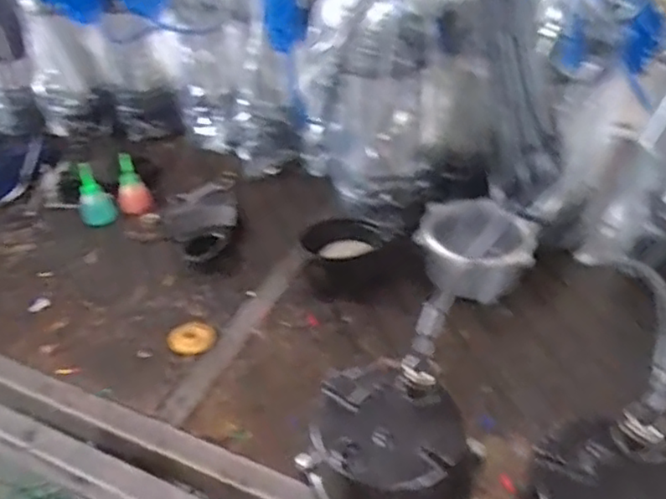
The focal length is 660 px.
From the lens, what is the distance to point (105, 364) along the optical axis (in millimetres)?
918

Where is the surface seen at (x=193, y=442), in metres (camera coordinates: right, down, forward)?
(-0.173, 0.238, 0.806)

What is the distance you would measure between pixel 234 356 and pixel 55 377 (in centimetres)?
25.1

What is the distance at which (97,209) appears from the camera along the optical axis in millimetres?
1205

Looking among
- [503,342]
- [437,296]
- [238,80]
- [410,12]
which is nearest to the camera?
[437,296]

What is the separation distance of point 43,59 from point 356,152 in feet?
2.484

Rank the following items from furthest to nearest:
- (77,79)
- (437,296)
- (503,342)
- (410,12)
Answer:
(77,79) > (503,342) > (410,12) > (437,296)

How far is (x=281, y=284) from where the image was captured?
100.5 cm

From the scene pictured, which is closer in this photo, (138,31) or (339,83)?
(339,83)

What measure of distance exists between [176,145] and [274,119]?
0.306m

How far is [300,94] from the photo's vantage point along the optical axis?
4.023 ft

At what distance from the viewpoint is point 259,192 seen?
1205 millimetres

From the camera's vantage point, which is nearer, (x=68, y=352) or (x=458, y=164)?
(x=68, y=352)

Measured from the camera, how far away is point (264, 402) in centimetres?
85.7

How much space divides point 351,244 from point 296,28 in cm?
40.8

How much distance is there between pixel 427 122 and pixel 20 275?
2.394 feet

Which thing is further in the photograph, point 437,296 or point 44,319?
point 44,319

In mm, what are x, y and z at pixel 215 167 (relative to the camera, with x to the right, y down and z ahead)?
(-239, -167, 1336)

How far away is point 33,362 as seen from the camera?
929 millimetres

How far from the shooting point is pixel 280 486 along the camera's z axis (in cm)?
74.3

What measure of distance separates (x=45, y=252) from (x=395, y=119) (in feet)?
2.182

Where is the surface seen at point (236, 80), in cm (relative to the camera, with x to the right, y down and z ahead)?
(-18.4, -32.2, 125.0)

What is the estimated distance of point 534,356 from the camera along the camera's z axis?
0.982 m
